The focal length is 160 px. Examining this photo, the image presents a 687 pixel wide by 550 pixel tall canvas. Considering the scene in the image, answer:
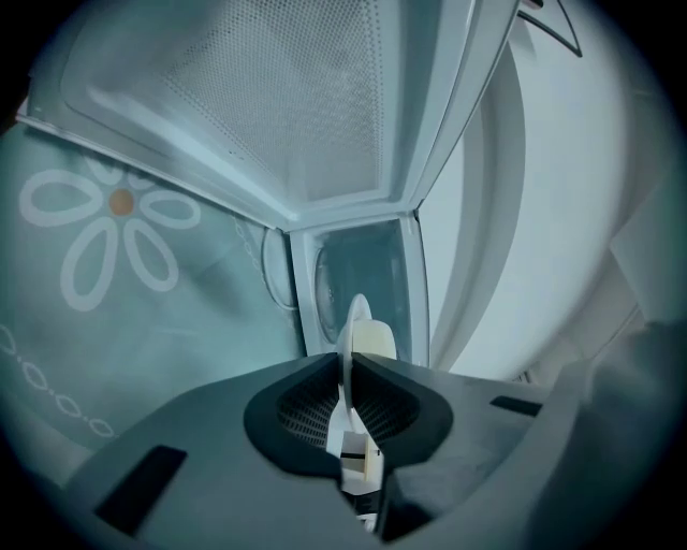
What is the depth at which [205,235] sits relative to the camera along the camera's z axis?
14.5cm

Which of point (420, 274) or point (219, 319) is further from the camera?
point (420, 274)

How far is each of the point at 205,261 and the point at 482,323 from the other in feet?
3.791

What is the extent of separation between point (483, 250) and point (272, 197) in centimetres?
91.1

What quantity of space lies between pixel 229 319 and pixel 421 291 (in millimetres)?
294

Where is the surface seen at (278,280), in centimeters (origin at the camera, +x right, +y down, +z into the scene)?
(-11.8, 1.1, 28.4)

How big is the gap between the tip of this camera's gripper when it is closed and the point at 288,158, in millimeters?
175

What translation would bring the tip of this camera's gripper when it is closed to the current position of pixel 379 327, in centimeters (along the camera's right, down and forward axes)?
(2.3, -0.8, 2.5)

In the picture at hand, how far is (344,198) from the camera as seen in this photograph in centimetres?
21.9

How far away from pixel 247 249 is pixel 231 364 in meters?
0.155

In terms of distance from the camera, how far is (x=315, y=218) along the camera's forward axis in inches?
10.31

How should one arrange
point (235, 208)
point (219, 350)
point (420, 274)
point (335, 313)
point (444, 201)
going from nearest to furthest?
point (219, 350)
point (235, 208)
point (420, 274)
point (335, 313)
point (444, 201)

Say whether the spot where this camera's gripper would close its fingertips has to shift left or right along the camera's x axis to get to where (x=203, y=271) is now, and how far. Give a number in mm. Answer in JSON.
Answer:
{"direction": "left", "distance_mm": 157}

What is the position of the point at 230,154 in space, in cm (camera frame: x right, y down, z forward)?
(-9.7, -10.3, 10.3)

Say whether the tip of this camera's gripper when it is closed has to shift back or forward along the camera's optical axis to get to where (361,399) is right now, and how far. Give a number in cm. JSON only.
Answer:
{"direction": "back", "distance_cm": 2.0}

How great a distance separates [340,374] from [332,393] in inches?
0.58

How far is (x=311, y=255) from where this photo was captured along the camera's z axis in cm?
32.8

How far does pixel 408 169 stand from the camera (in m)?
0.146

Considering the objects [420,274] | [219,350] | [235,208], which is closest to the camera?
[219,350]

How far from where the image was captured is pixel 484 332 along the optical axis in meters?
0.791

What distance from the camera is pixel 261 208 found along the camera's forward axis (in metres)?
0.194

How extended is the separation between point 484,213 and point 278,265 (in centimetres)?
83.3

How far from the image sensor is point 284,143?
0.110 meters

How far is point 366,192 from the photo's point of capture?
20.9 cm

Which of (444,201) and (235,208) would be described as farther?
(444,201)

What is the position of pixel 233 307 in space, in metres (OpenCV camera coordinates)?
(-0.137, 0.041, 0.178)

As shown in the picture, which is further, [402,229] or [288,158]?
[402,229]
